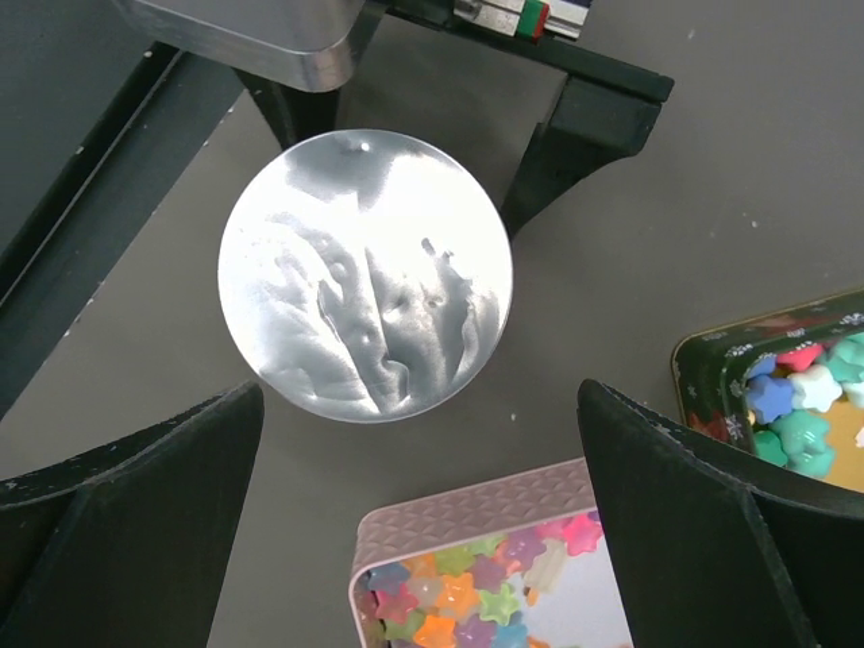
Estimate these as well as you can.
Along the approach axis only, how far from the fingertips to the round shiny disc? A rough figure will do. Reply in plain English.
Approx. 0.03 m.
